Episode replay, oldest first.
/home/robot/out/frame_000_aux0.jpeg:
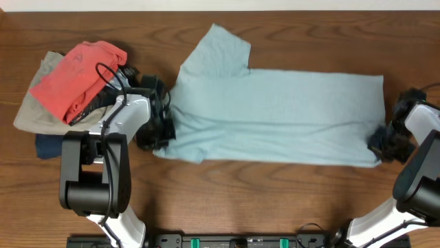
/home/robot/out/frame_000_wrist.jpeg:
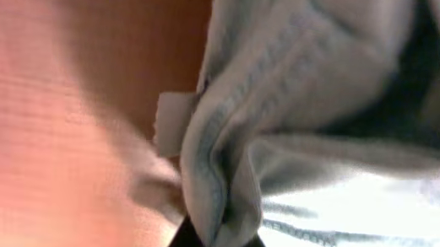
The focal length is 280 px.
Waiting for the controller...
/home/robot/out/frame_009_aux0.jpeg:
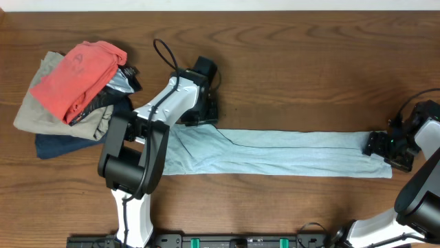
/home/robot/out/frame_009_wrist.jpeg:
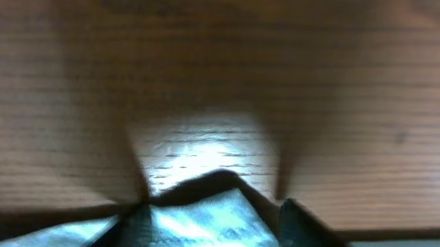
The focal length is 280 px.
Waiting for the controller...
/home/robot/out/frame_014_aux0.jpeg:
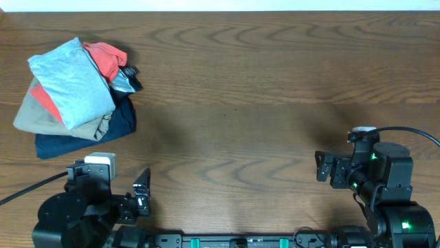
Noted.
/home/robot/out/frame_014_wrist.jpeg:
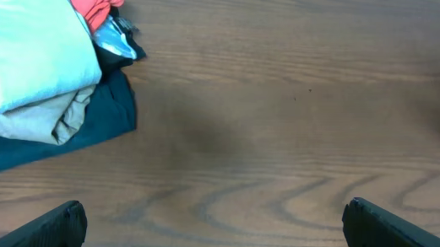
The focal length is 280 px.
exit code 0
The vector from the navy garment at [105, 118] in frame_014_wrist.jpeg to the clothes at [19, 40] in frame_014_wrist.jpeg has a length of 139 millimetres.
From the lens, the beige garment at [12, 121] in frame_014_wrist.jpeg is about 332 millimetres away.
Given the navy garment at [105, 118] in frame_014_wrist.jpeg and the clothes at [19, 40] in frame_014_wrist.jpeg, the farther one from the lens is the navy garment.
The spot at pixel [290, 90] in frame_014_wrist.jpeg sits 496 millimetres from the camera.
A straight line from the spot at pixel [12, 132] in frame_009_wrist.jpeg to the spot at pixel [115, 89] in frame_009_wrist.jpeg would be 33 millimetres long.
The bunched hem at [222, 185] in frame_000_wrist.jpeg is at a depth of 93 millimetres.
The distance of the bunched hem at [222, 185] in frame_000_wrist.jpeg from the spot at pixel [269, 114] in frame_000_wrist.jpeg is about 30 millimetres.
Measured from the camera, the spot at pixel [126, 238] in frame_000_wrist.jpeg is 112 millimetres away.
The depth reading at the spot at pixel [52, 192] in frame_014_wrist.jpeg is 372 millimetres.
